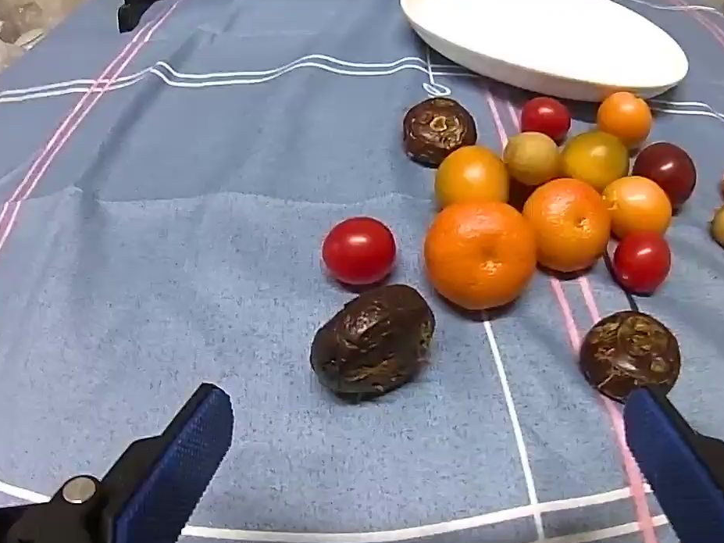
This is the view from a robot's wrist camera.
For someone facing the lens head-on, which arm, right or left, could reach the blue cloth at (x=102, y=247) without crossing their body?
right
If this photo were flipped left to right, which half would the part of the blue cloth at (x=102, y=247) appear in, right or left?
right
